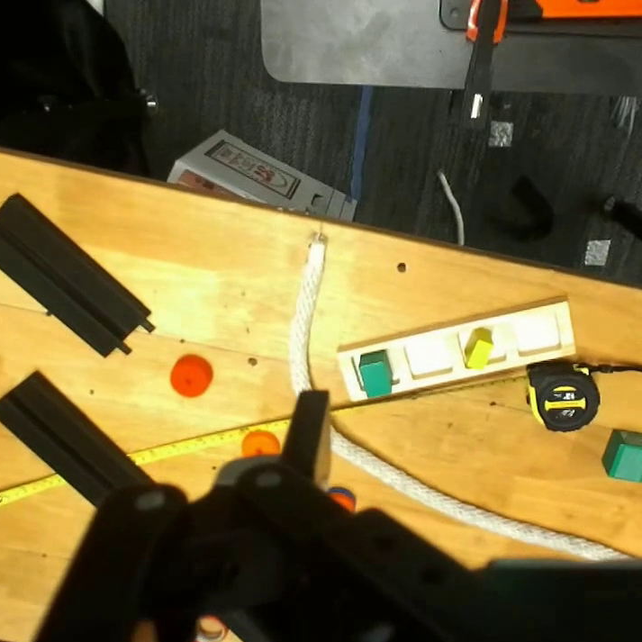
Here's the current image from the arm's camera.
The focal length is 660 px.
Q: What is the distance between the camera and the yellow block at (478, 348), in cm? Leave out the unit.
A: 59.5
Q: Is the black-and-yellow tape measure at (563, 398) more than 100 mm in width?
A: No.
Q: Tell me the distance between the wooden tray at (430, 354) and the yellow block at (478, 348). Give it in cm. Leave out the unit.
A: 4.6
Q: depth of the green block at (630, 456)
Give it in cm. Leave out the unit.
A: 62.0
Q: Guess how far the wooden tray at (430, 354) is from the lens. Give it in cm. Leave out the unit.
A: 61.5
